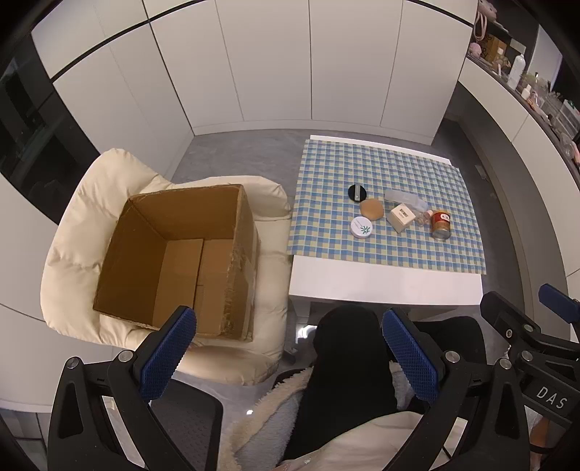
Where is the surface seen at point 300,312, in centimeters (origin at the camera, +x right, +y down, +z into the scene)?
(4.2, 25.0, 80.3)

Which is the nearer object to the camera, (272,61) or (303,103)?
(272,61)

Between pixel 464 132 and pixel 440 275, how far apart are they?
190.2 centimetres

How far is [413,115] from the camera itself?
1101 mm

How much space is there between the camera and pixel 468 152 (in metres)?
1.266

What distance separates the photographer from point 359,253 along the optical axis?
0.509 meters

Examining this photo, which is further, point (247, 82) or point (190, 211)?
point (247, 82)

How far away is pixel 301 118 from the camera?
4.255 feet

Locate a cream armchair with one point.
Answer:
[73,225]

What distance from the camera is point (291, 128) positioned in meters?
1.378

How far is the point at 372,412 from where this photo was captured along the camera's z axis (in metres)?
0.271

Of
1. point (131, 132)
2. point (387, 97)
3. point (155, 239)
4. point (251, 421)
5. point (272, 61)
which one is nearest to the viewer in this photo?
point (251, 421)

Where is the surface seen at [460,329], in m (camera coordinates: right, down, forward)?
(0.384, 0.188, 0.366)

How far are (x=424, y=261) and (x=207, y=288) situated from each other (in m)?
0.553

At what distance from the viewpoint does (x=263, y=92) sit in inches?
44.42

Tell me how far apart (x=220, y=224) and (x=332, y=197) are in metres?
0.299

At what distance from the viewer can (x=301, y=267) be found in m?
0.504

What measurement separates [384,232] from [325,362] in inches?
13.54
